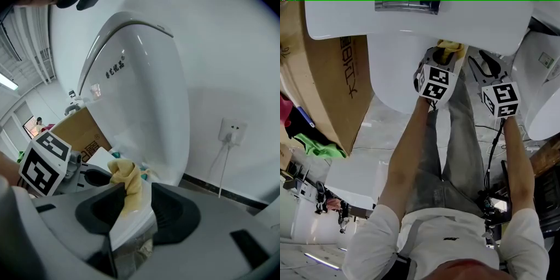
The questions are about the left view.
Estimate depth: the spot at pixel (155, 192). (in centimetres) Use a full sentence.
The estimated depth of the spot at pixel (155, 192) from the camera is 9.2 cm.
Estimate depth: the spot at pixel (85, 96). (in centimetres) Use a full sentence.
The estimated depth of the spot at pixel (85, 96) from the camera is 24.1 cm.
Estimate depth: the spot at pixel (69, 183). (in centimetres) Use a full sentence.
The estimated depth of the spot at pixel (69, 183) from the camera is 9.6 cm.
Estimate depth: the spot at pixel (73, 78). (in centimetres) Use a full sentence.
The estimated depth of the spot at pixel (73, 78) from the camera is 79.7 cm.
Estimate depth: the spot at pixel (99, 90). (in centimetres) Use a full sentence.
The estimated depth of the spot at pixel (99, 90) from the camera is 14.9 cm.
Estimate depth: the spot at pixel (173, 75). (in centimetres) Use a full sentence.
The estimated depth of the spot at pixel (173, 75) from the camera is 10.1 cm.
